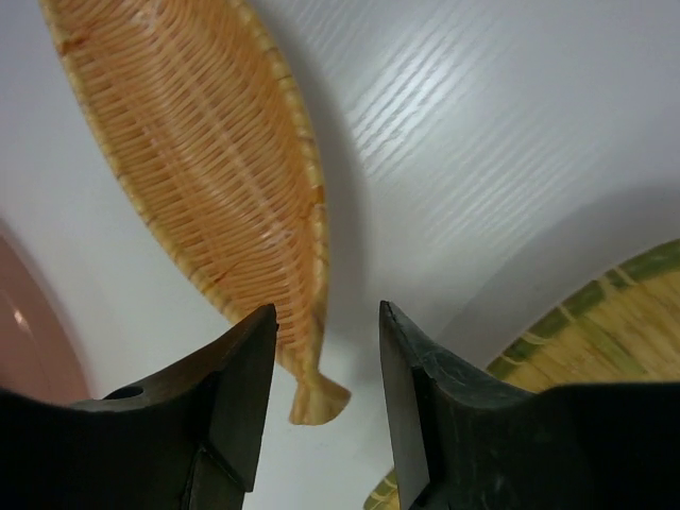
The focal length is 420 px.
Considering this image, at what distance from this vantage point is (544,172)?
0.573ft

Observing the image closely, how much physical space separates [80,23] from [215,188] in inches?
3.94

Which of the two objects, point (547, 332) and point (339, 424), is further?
point (339, 424)

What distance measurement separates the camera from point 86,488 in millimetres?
44

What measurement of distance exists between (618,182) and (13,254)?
14.16 inches

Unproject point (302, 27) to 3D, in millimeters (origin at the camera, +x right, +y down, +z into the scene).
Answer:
(-18, -107, 193)

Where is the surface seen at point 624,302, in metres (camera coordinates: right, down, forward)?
(0.100, 0.016, 0.148)

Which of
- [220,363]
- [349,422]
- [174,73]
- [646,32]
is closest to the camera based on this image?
[220,363]

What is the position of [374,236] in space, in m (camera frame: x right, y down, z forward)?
(0.016, -0.011, 0.204)

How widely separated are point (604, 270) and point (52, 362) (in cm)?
34.5

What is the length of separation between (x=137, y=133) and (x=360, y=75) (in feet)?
0.378

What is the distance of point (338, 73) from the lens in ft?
0.632

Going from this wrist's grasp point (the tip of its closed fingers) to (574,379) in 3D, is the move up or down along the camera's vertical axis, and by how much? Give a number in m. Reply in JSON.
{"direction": "down", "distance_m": 0.031}

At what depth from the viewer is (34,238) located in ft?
0.917

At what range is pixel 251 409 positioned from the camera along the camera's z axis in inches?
3.90

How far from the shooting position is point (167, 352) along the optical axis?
262 mm

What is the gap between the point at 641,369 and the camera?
0.168m

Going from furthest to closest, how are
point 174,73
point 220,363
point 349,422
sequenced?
point 349,422 → point 174,73 → point 220,363

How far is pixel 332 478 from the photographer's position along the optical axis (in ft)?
0.795

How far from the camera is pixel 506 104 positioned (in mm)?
174

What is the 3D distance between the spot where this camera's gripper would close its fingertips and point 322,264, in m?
0.030

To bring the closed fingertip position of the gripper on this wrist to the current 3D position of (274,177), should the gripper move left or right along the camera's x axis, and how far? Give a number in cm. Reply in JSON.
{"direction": "left", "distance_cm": 2.7}

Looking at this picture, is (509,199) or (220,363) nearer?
(220,363)

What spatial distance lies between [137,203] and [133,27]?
8.5cm

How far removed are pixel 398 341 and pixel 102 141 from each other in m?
0.183

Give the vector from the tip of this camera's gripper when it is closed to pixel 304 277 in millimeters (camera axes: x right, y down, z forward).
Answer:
(-11, -11, 35)
